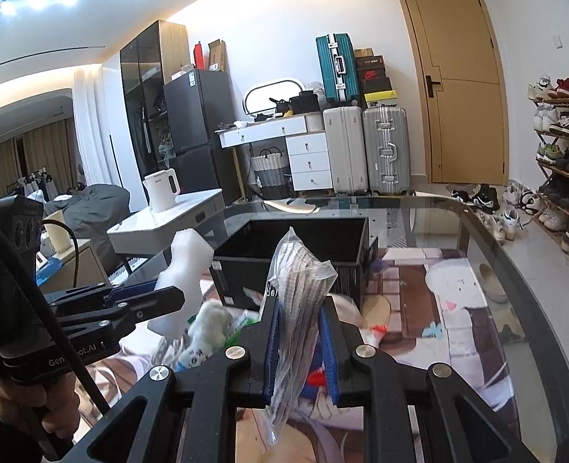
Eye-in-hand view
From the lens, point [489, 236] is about 35 centimetres away.
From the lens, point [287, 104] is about 202 centimetres away.
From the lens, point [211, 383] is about 6 centimetres away.
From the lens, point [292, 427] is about 15 centimetres away.
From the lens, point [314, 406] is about 17 centimetres away.
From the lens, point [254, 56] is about 216 centimetres away.
